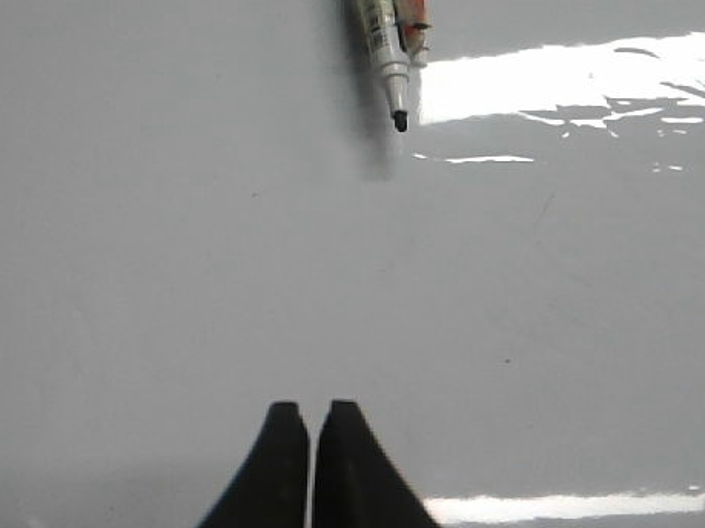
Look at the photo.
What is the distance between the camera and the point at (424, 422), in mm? 272
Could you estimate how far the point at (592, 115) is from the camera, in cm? 30.9
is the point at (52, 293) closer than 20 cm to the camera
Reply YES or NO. NO
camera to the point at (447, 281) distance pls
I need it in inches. 11.3
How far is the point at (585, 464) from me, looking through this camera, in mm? 270
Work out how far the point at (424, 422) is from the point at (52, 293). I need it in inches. 5.8
